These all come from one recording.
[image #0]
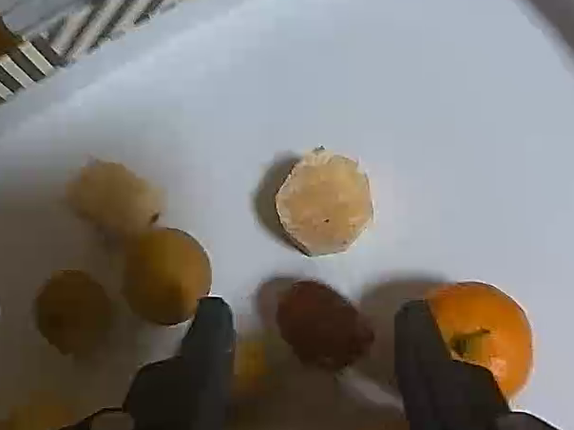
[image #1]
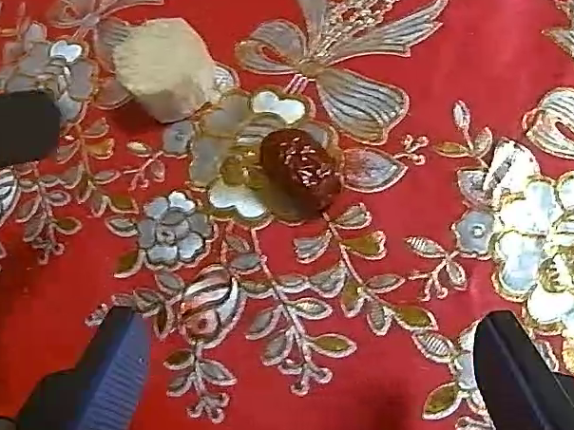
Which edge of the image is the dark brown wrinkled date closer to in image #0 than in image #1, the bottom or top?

bottom

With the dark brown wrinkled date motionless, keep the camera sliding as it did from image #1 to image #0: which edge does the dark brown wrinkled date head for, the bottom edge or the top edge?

the bottom edge

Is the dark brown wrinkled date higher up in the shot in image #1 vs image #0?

yes

